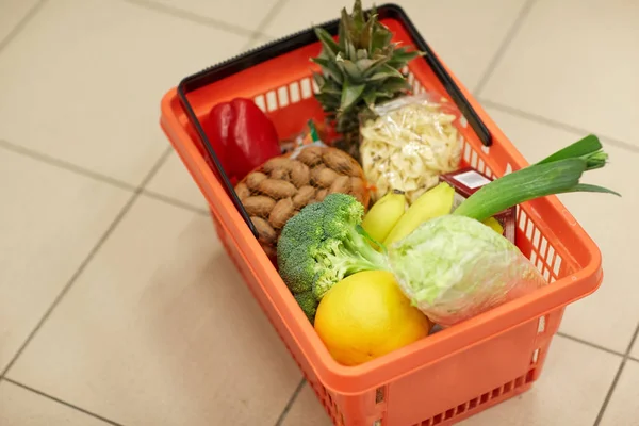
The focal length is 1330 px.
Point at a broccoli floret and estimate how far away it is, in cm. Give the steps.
Position in the image: (324, 249)
Endpoints: (295, 297), (356, 200)
Span in pixels = sqrt((356 - 295)^2 + (297 - 200)^2) = 115 px
Real span: about 12.6 cm
Depth = focal length * real span / span in pixels = 1330 * 12.6 / 115 = 145.7 cm
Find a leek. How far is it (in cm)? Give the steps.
Position in the image: (540, 181)
Endpoints: (453, 213), (606, 156)
Span in pixels = sqrt((606 - 453)^2 + (213 - 156)^2) = 163 px
Real span: about 17.2 cm
Depth = focal length * real span / span in pixels = 1330 * 17.2 / 163 = 140.3 cm
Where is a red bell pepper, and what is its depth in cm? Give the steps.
Position in the image: (242, 136)
Endpoints: (226, 102), (256, 167)
Span in pixels = sqrt((256 - 226)^2 + (167 - 102)^2) = 72 px
Real span: about 8.8 cm
Depth = focal length * real span / span in pixels = 1330 * 8.8 / 72 = 162.6 cm
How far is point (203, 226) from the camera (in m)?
1.813
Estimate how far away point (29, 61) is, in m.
2.041
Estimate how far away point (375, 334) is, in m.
1.368
